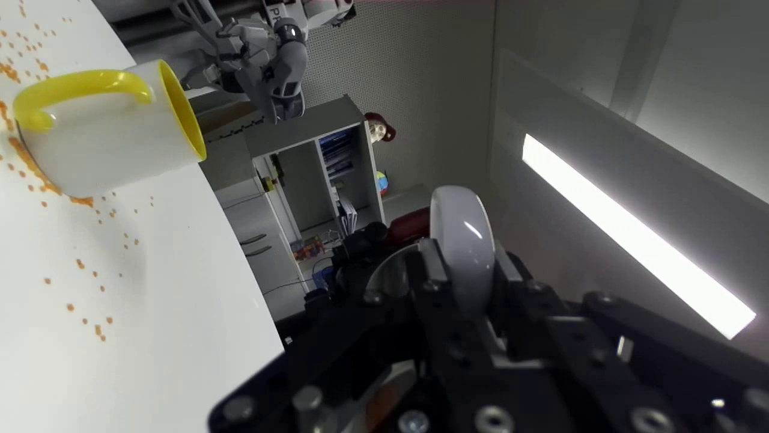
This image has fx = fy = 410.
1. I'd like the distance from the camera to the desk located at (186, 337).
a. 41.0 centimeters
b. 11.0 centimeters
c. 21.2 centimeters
a
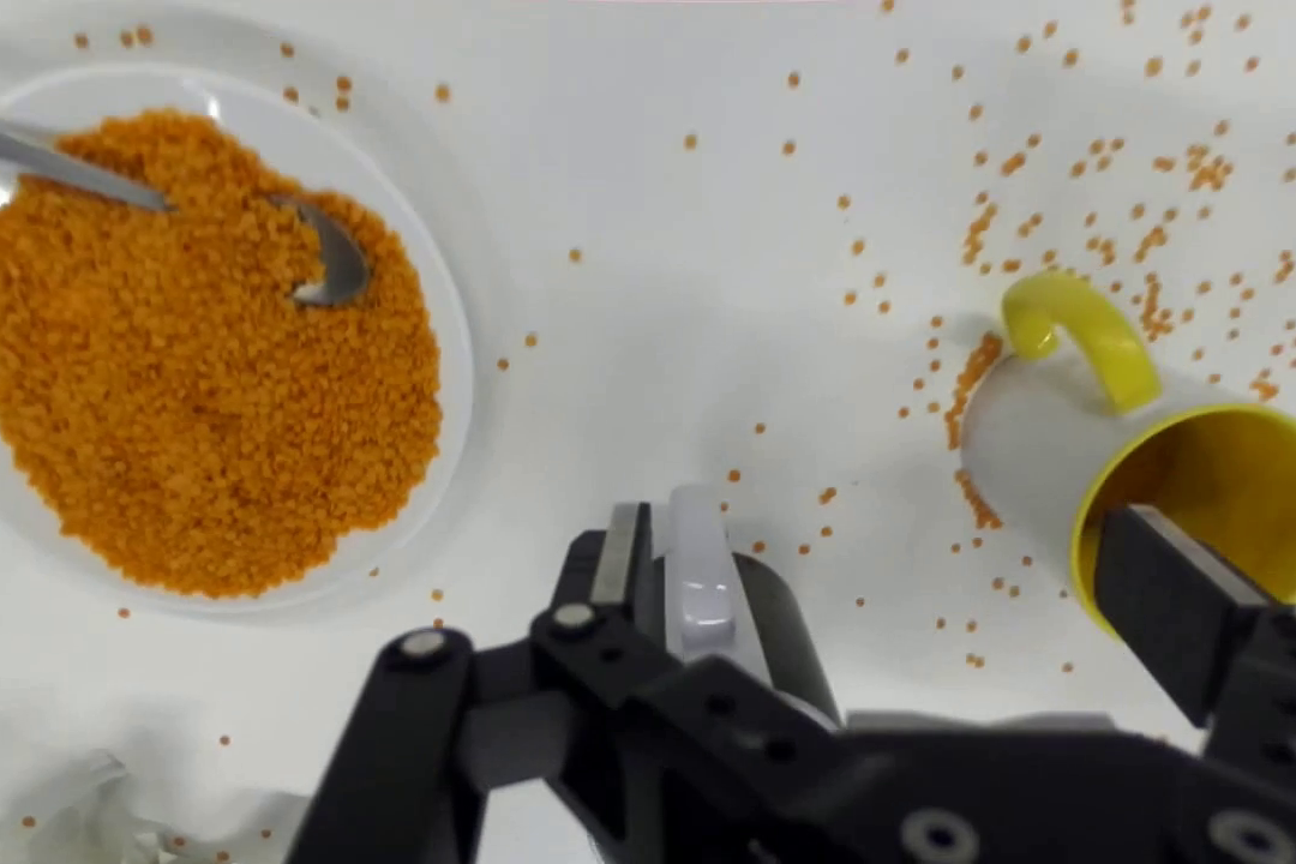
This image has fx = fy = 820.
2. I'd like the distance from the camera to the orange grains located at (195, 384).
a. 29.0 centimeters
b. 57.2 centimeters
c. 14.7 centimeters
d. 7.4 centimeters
a
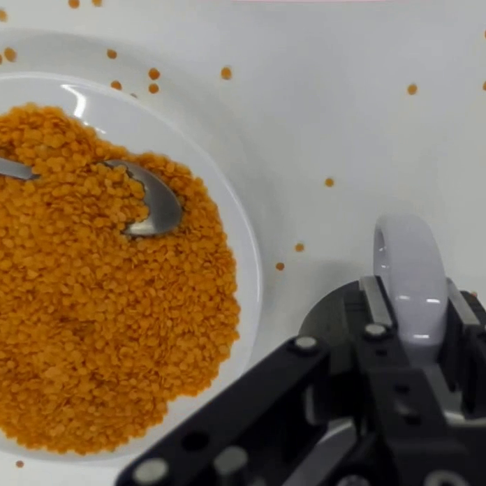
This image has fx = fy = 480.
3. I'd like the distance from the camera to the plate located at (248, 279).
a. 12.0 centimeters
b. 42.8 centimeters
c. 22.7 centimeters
c
